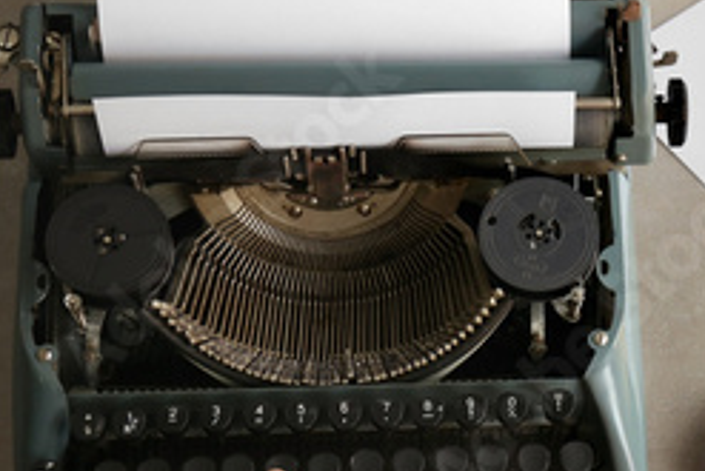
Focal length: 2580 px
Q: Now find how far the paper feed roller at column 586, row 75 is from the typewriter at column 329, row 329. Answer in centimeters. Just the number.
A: 18.1
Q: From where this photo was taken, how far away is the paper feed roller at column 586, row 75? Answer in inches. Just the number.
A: 43.7
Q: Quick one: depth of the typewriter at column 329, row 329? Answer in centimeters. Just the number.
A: 119.1
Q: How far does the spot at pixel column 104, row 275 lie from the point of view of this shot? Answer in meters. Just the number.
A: 1.108
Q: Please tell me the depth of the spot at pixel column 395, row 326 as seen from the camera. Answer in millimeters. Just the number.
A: 1190
